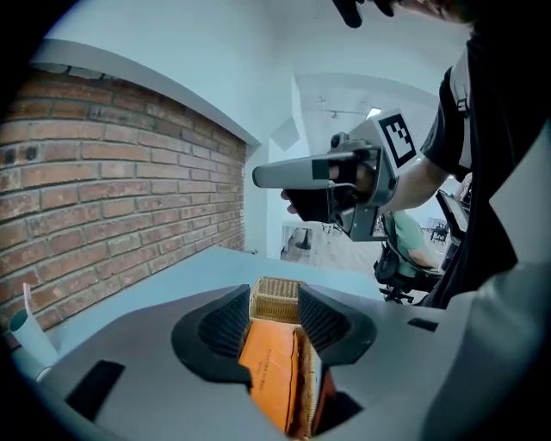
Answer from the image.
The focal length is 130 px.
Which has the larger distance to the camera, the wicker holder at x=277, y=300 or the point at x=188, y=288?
point at x=188, y=288

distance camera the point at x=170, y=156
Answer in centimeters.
39.2

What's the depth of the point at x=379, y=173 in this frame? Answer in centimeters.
9.7

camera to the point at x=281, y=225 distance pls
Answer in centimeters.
129.4

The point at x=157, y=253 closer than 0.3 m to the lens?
No

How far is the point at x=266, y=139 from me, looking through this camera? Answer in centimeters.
81.9

